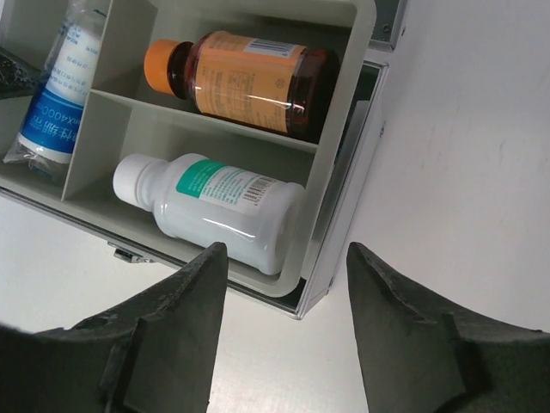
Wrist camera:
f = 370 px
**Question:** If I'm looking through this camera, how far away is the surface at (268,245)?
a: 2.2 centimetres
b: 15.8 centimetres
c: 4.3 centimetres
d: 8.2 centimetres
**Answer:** b

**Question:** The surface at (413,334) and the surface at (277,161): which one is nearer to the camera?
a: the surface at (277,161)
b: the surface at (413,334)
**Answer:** b

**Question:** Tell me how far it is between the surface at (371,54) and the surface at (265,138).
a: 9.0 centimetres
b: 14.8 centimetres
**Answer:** a

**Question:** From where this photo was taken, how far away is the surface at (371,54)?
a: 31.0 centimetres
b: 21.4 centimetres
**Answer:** b

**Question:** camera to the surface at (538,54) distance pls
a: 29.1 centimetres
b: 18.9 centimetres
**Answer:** a

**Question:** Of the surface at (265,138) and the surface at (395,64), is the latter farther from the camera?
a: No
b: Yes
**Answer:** b

